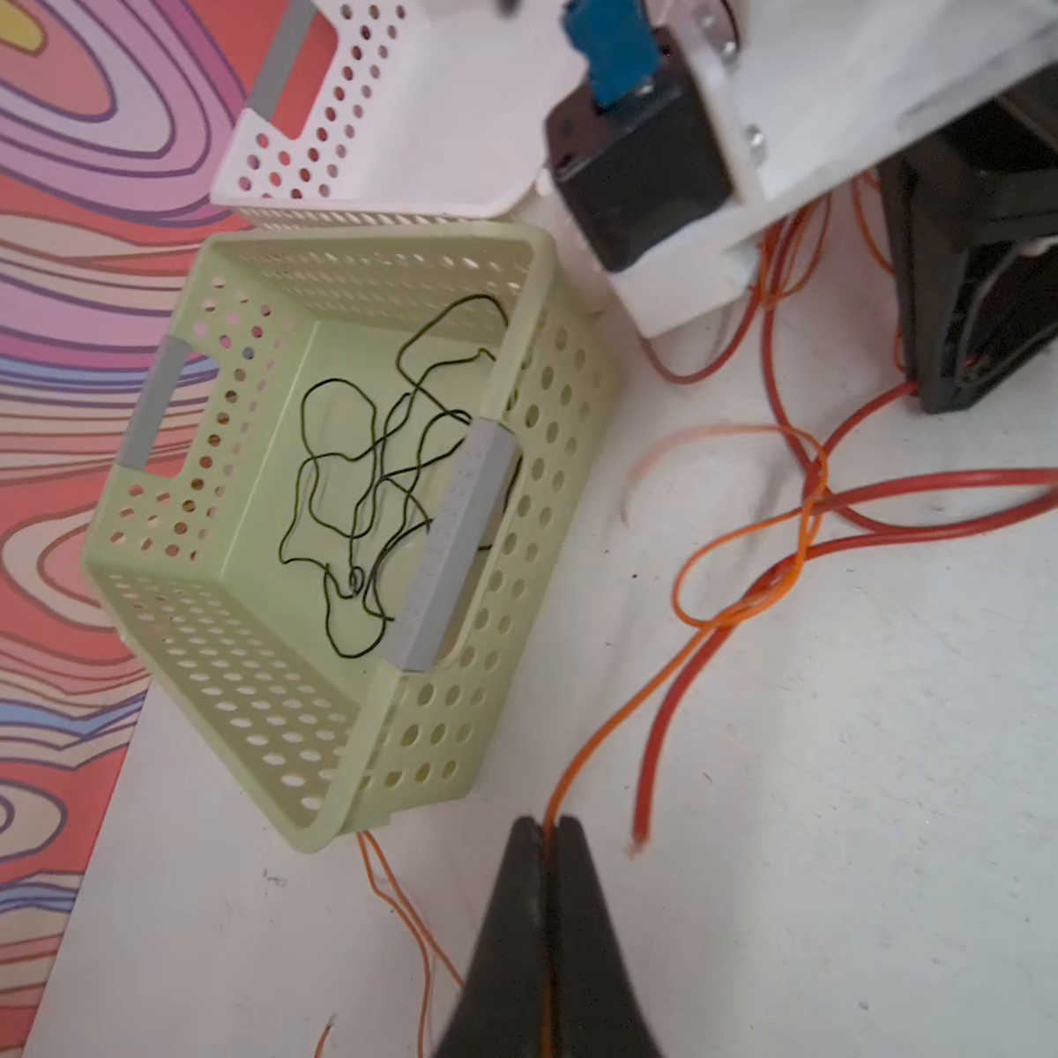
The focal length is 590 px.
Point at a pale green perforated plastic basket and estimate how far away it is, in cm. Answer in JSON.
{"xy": [327, 718], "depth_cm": 28.0}
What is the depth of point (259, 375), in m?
0.405
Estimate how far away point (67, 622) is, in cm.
43.7
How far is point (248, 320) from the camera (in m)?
0.392
